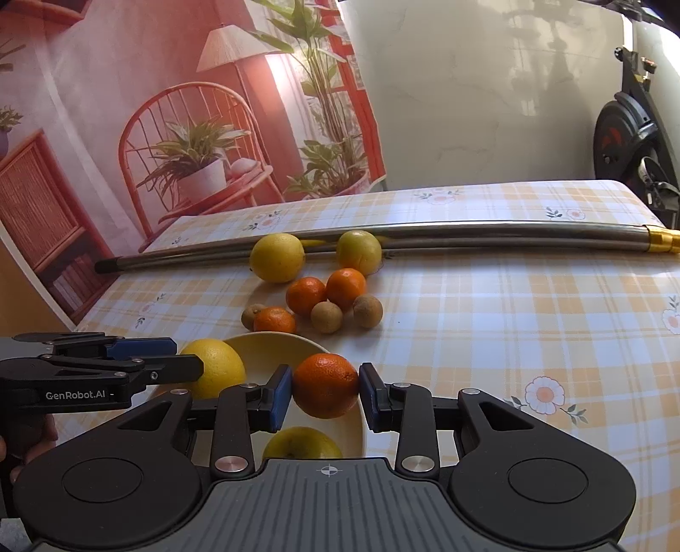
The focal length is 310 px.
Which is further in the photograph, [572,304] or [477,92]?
[477,92]

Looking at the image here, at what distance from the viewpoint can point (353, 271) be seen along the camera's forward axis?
0.933 feet

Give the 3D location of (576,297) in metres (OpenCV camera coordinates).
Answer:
(0.220, 0.000, 0.215)

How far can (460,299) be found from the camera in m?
0.260

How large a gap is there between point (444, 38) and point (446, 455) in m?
1.359

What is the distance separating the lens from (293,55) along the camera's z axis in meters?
0.782

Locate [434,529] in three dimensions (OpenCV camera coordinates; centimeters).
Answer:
(1.8, 3.8, 3.9)

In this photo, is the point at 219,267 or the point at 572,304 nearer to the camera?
the point at 572,304

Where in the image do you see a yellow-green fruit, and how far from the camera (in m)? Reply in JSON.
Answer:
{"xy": [303, 442], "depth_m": 0.159}

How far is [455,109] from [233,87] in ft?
2.866

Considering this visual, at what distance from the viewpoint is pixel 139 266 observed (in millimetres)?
520

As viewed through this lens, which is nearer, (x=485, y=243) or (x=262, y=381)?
(x=262, y=381)

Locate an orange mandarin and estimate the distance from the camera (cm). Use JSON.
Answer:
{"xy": [325, 384], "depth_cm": 12.3}

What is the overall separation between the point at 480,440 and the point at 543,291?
23.6 cm

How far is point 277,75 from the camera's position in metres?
0.783

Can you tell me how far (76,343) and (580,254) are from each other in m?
0.458

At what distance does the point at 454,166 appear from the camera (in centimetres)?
122.5

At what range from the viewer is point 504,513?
0.128ft

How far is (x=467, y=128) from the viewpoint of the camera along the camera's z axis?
1.093 meters
